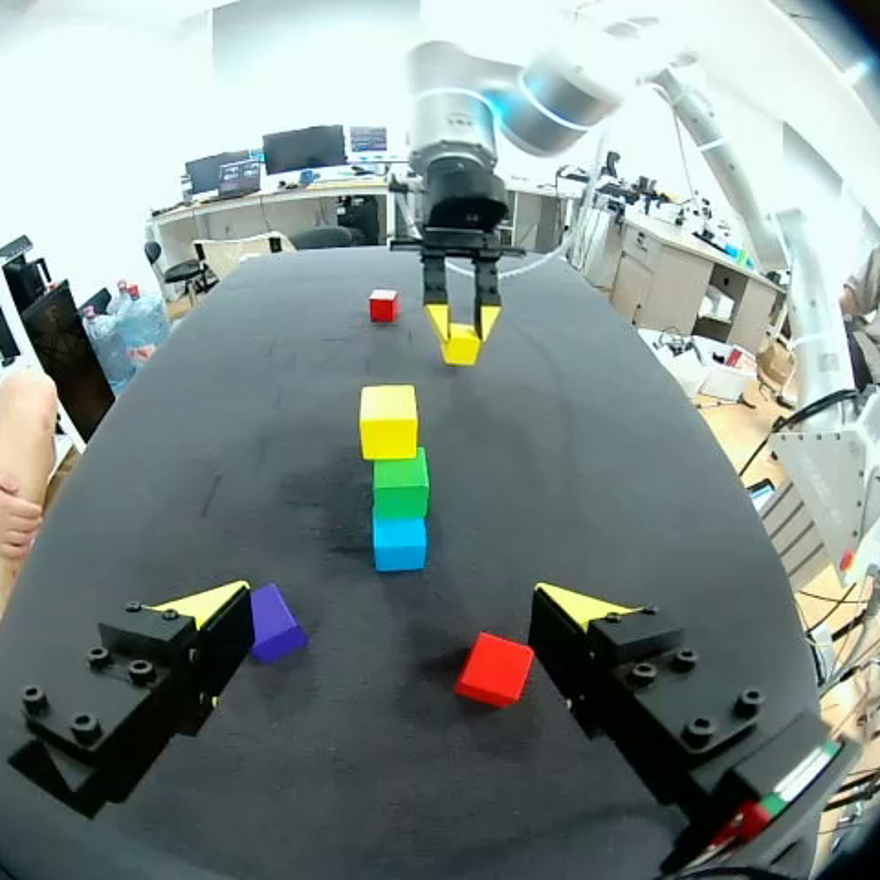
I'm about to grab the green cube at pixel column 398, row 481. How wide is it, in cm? Just about 2.9 centimeters.
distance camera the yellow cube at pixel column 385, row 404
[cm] I'd say 21.3 centimeters.
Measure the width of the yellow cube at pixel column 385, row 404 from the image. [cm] Roughly 3.0 centimeters.
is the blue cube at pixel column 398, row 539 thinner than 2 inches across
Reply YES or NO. YES
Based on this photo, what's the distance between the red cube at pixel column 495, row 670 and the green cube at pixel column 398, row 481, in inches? That's roughly 4.5 inches.
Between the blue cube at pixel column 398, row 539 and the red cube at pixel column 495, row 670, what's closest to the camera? Pretty sure it's the red cube.
